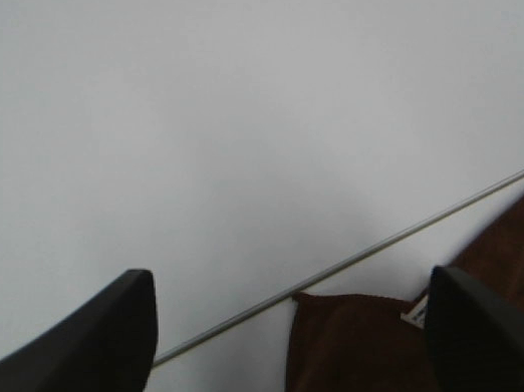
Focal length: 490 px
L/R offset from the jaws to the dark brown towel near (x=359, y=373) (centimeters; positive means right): +3.2
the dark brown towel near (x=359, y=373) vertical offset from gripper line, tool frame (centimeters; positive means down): +8.7
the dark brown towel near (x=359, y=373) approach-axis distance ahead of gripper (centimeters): 7.1
